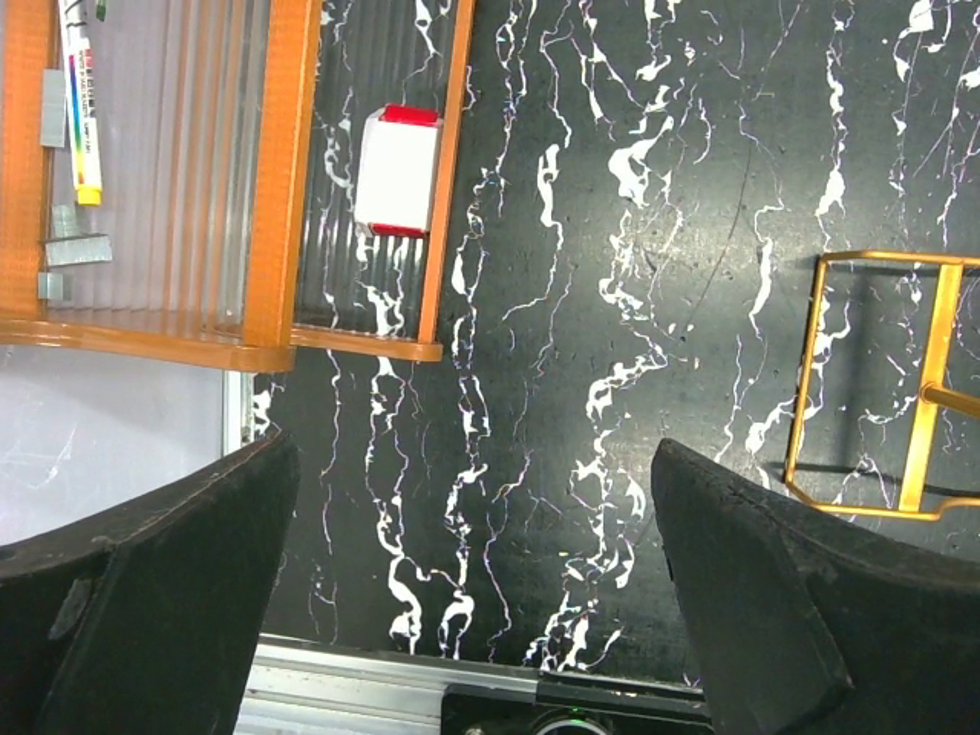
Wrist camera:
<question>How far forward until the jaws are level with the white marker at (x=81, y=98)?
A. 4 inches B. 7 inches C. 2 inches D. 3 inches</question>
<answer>B</answer>
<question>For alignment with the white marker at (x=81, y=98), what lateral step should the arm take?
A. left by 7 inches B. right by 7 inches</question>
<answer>A</answer>
